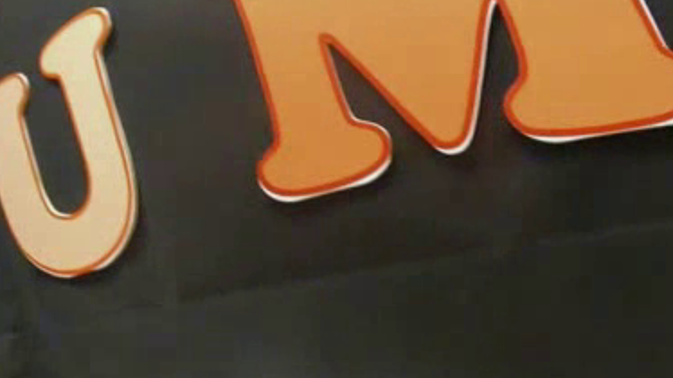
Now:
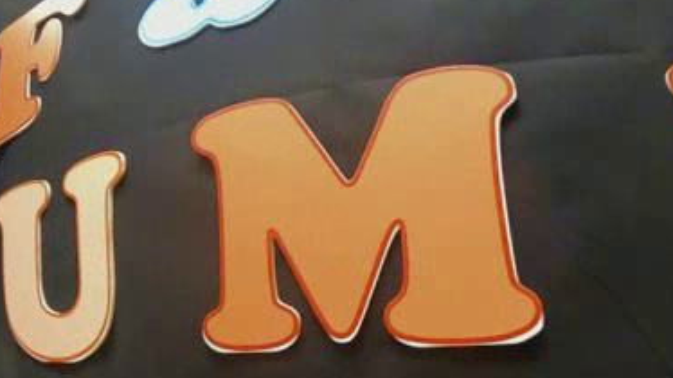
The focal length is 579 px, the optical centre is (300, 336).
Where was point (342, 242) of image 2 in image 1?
[424, 30]
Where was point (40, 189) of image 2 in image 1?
[16, 84]
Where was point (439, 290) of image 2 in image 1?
[570, 68]
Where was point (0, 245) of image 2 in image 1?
out of view
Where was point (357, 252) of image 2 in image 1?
[447, 39]
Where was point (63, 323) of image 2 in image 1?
[80, 222]
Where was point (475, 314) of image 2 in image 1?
[624, 91]
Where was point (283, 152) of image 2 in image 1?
out of view
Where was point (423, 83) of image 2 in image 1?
out of view
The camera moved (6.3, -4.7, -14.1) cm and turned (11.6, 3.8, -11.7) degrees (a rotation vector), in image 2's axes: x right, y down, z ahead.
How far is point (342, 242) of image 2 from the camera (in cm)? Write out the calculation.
Match in image 1: (424, 30)
Lens distortion: too large to triangulate
Depth ~ 53.6 cm
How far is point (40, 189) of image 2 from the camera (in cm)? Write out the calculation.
Match in image 1: (16, 84)
Lens distortion: too large to triangulate
Depth ~ 74.5 cm
